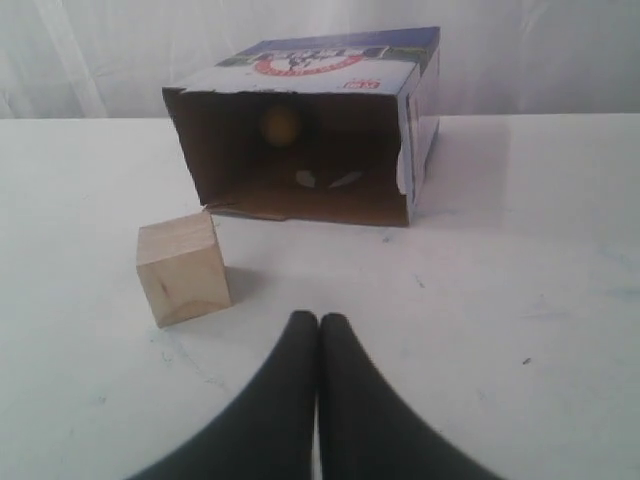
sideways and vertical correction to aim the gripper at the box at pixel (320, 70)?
0.007 m to the right / 0.039 m up.
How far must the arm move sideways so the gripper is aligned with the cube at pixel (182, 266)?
0.102 m to the left.
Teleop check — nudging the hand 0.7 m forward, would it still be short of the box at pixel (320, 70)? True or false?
False.
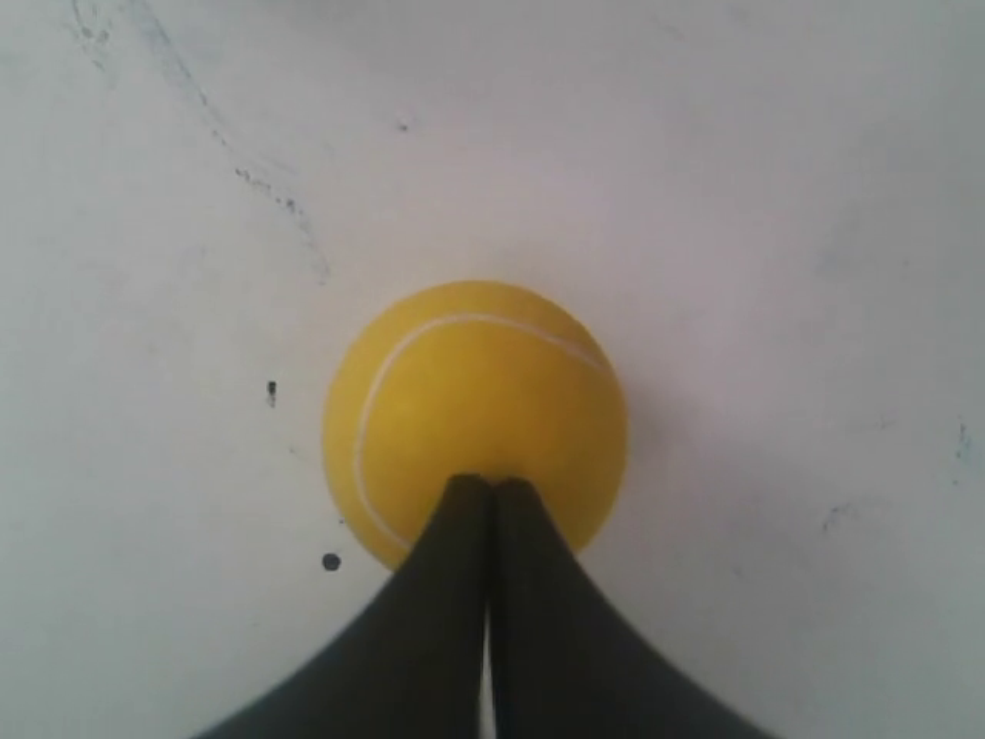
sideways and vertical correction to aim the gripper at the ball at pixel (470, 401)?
0.003 m to the left / 0.017 m up.
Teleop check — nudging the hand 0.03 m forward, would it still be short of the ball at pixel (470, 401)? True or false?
False.
